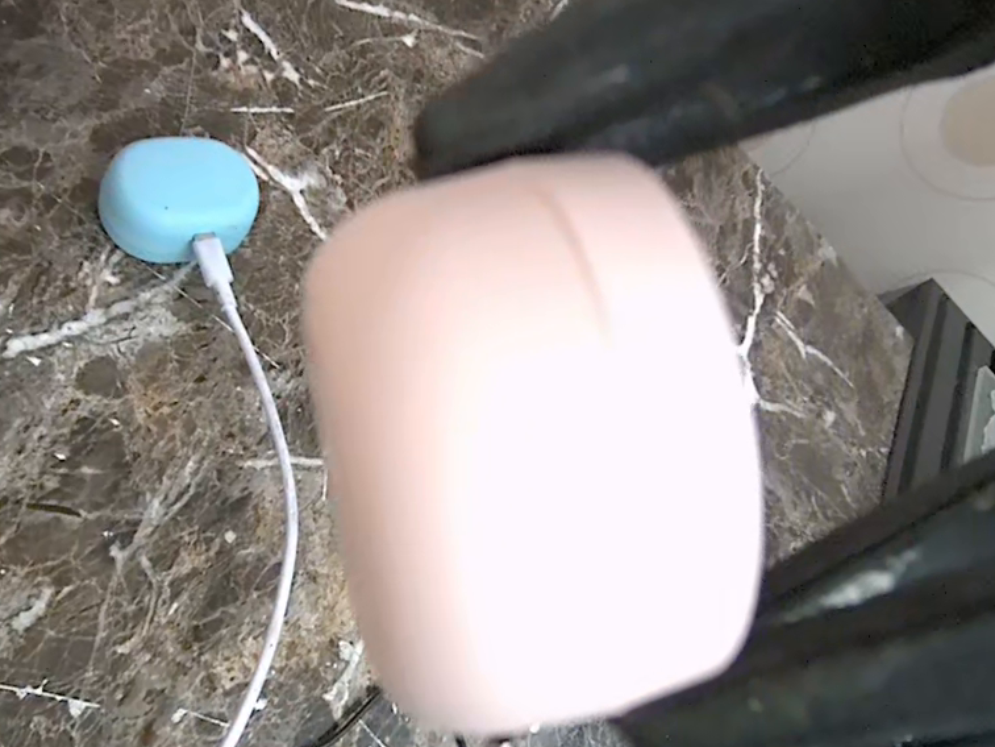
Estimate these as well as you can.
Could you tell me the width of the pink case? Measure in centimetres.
The pink case: about 2.8 centimetres.
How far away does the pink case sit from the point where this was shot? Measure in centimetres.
It's about 5.5 centimetres away.
